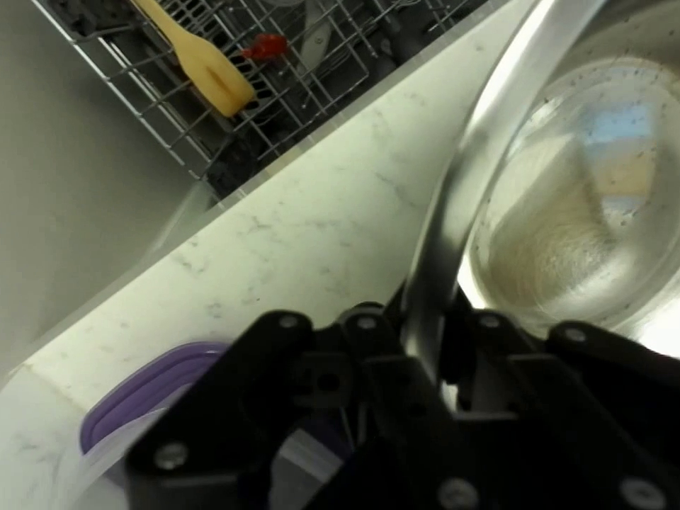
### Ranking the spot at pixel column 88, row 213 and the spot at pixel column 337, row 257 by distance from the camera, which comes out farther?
the spot at pixel column 88, row 213

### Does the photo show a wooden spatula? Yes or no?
yes

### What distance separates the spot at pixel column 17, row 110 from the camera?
54.9 cm

